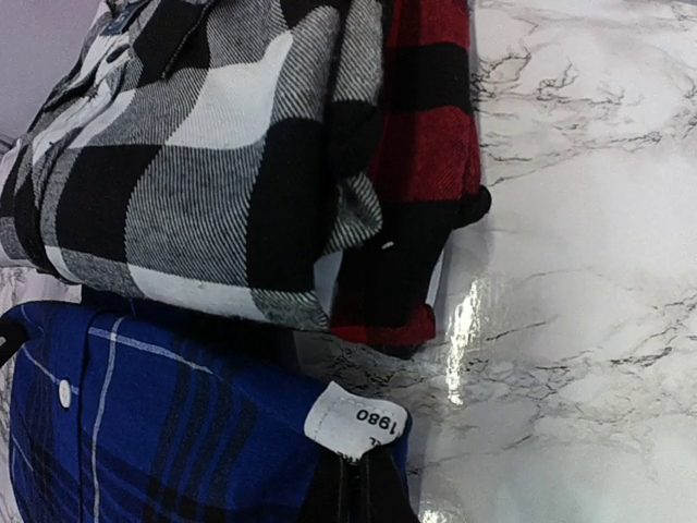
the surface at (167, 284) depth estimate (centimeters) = 8.6
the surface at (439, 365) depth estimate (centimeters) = 14.7
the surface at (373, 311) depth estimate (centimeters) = 10.9
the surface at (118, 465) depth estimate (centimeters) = 10.7
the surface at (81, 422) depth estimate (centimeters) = 11.8
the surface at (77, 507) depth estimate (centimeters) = 11.1
